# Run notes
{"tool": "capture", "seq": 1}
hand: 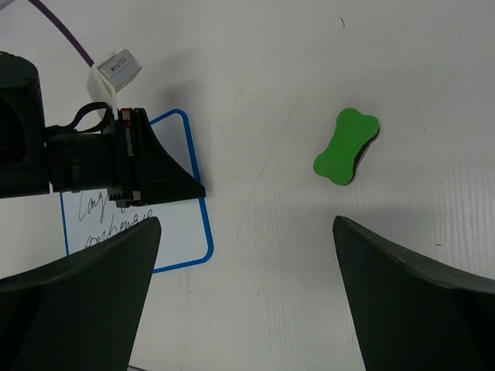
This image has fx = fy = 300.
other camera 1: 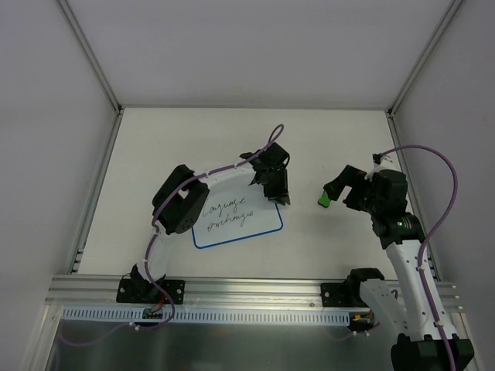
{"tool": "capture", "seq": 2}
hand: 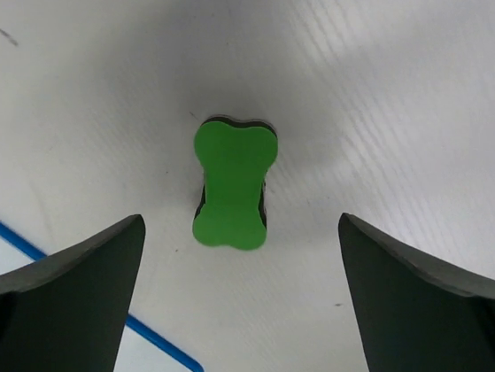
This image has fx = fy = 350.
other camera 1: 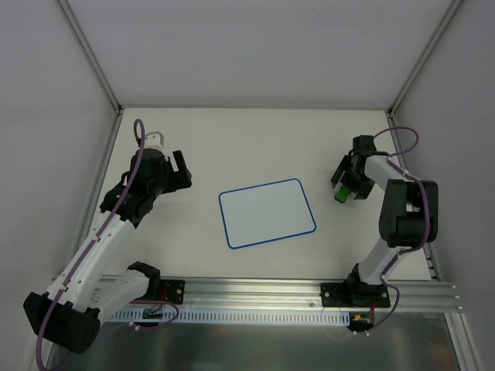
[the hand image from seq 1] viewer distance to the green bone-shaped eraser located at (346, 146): 0.288 m.
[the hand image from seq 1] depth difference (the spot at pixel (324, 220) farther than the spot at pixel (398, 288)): 0.225 m.
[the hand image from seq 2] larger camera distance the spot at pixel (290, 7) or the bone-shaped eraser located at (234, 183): The bone-shaped eraser located at (234, 183).
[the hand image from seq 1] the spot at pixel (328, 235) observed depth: 0.308 m.
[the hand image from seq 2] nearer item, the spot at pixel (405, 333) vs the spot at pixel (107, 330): The spot at pixel (405, 333).
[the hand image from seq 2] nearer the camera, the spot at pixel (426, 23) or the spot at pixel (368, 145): The spot at pixel (426, 23).
